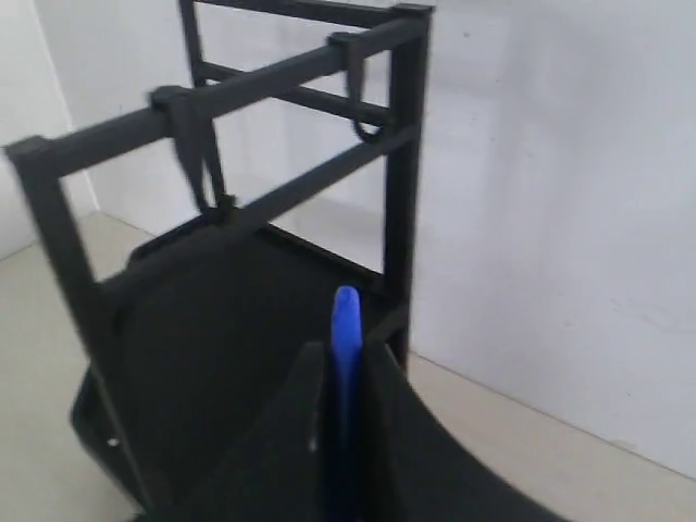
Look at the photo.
Q1. distance the surface at 60,111 and the surface at 591,54
Options: 519 millimetres | 359 millimetres | 751 millimetres
A1. 751 millimetres

Q2. distance the surface at 425,321 and the surface at 271,127
Options: 123 millimetres | 257 millimetres
A2. 257 millimetres

Q3. distance the surface at 483,348 and the surface at 73,439
Options: 417 millimetres | 227 millimetres | 764 millimetres | 1400 millimetres
A3. 417 millimetres

Q4. Give me the range from the camera to the surface at 60,111.
Options: 372 millimetres | 170 millimetres | 78 millimetres | 811 millimetres
A4. 811 millimetres

Q5. Out of the surface at 591,54 and the surface at 483,348, which is closer in?
Options: the surface at 483,348 | the surface at 591,54
A5. the surface at 591,54

